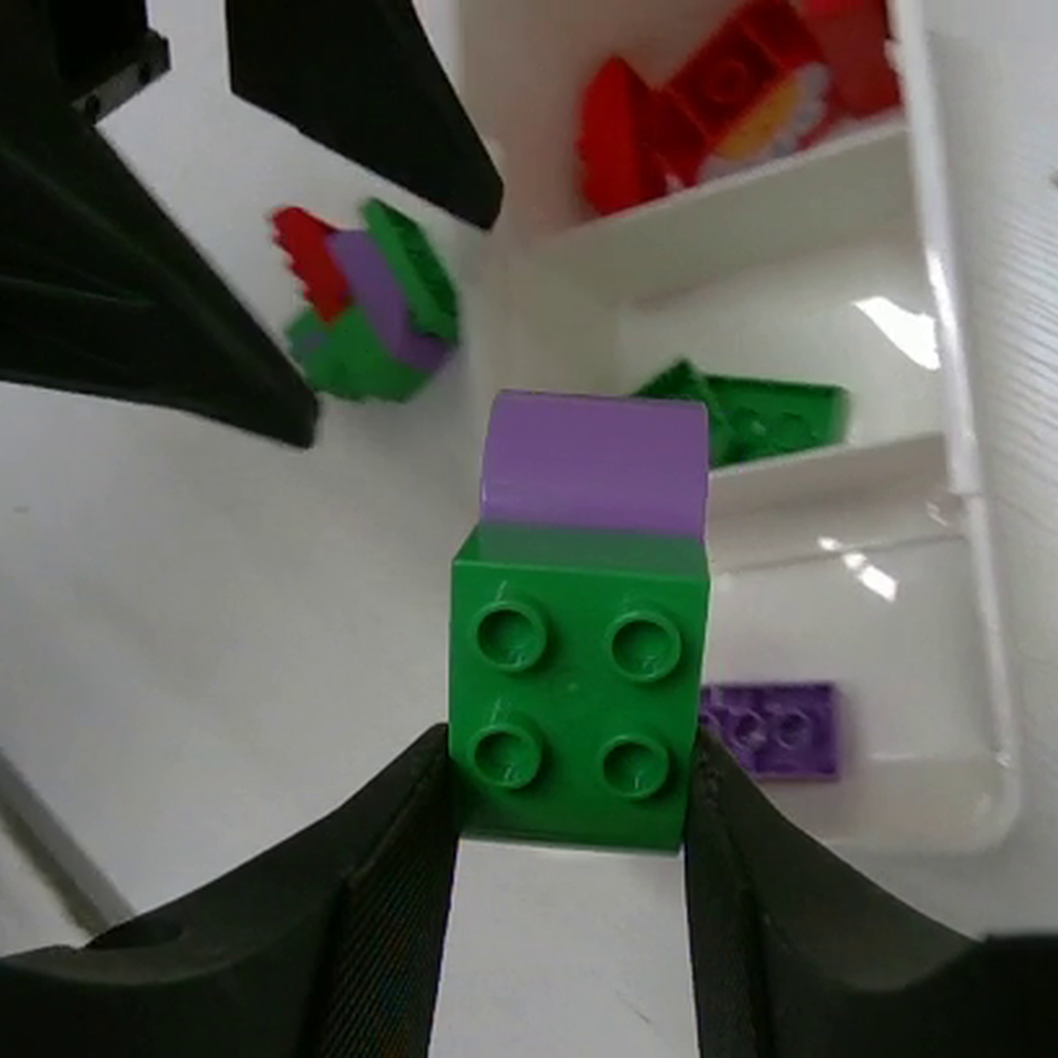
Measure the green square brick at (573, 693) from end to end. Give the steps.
Real span ~ 4.2 cm
Edge pixels: (564, 845), (584, 531)
Apparent span = sqrt((584 - 564)**2 + (845 - 531)**2) = 315 px
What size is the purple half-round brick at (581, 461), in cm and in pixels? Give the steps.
Real span ~ 3.1 cm
Edge pixels: (486, 454), (706, 471)
Apparent span = sqrt((706 - 486)**2 + (471 - 454)**2) = 221 px
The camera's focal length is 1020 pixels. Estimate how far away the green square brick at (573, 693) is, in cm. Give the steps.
Depth = focal length * real span / apparent span = 1020 * 4.2 / 315 = 13.6 cm
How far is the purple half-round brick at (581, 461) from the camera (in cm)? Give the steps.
Depth = focal length * real span / apparent span = 1020 * 3.1 / 221 = 14.3 cm
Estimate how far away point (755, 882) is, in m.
0.090
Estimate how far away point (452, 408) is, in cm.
42.9
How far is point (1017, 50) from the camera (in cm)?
33.1
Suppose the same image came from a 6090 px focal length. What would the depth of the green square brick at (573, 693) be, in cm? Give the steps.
Depth = focal length * real span / apparent span = 6090 * 4.2 / 315 = 81.2 cm
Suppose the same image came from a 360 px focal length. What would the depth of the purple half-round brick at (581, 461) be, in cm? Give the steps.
Depth = focal length * real span / apparent span = 360 * 3.1 / 221 = 5.0 cm
